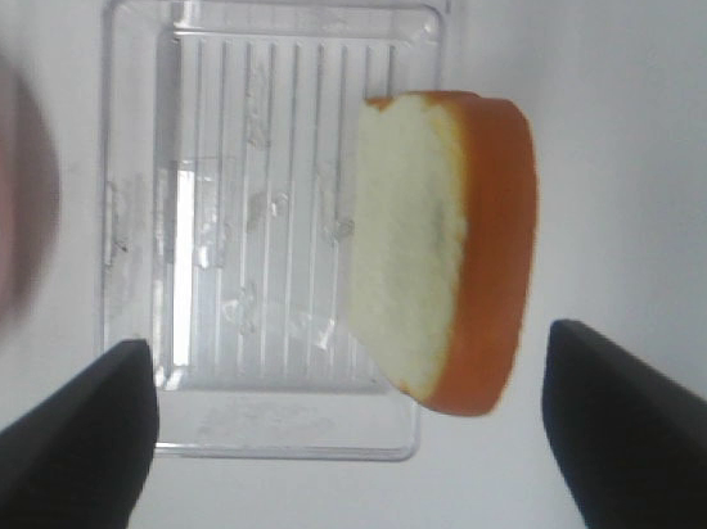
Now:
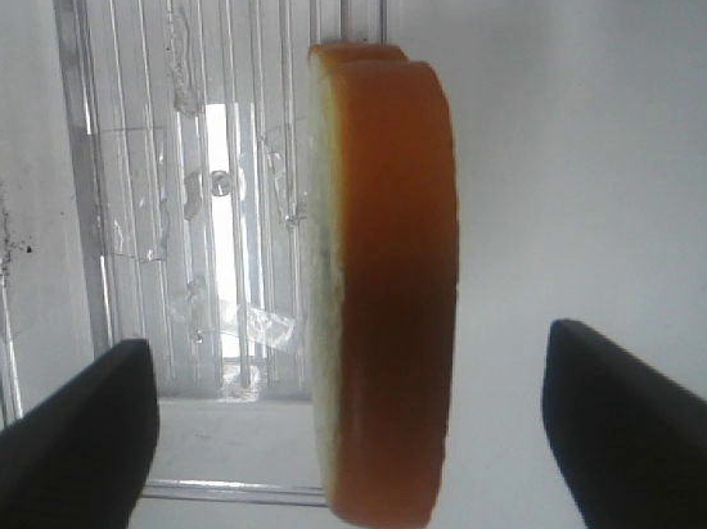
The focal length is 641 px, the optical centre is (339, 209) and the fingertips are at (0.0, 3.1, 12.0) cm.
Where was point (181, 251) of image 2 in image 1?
[239, 260]
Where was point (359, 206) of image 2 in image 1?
[479, 184]
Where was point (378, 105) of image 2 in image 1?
[487, 124]
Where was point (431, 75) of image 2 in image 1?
[511, 104]
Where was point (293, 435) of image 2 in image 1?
[327, 415]
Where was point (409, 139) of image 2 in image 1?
[509, 145]
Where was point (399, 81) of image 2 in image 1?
[496, 111]
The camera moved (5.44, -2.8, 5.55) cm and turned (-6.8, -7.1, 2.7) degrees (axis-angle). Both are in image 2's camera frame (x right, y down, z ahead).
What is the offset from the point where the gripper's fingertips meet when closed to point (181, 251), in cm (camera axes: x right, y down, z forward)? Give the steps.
Same point in image 1: (239, 260)
Lens distortion: small
Without the rotation = (239, 260) rotated by (6.8, 7.1, -2.7) degrees = (320, 186)
Shift in x = 320 - 181 = 139 px
Pixels from centre = 320 - 339 = -19 px
Depth = (focal length · move right - pixels from centre · move ahead) / shift = (641 · 5.44 - (-19) · 5.55) / 139 = (3487.04 - (-105.45)) / 139 = 3592.49 / 139 = 25.8 cm
Right of the camera = (x - centre x) · depth / focal length = (181 - 339) · 25.8 / 641 = -6.4 cm
Down from the camera = (y - centre y) · depth / focal length = (251 - 209) · 25.8 / 641 = 1.7 cm
From the fingertips = (right, down, depth) - fingertips = (-6.4, 1.7, 25.8) - (0.0, 3.1, 12.0) = (-6.4, -1.4, 13.8) cm
Between the fingers? no
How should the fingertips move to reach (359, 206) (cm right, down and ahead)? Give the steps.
Same point in image 1: (479, 184)
Lens distortion: small
Without the rotation = (479, 184) rotated by (6.8, 7.1, -2.7) degrees = (564, 96)
Shift in x = 564 - 359 = 205 px
Pixels from centre = 564 - 339 = 225 px
Depth = (focal length · move right - pixels from centre · move ahead) / shift = (641 · 5.44 - 225 · 5.55) / 205 = (3487.04 - 1248.75) / 205 = 2238.29 / 205 = 10.9 cm
Right of the camera = (x - centre x) · depth / focal length = (359 - 339) · 10.9 / 641 = 0.3 cm
Down from the camera = (y - centre y) · depth / focal length = (206 - 209) · 10.9 / 641 = -0.1 cm
From the fingertips = (right, down, depth) - fingertips = (0.3, -0.1, 10.9) - (0.0, 3.1, 12.0) = (0.3, -3.2, -1.1) cm
Between the fingers? no
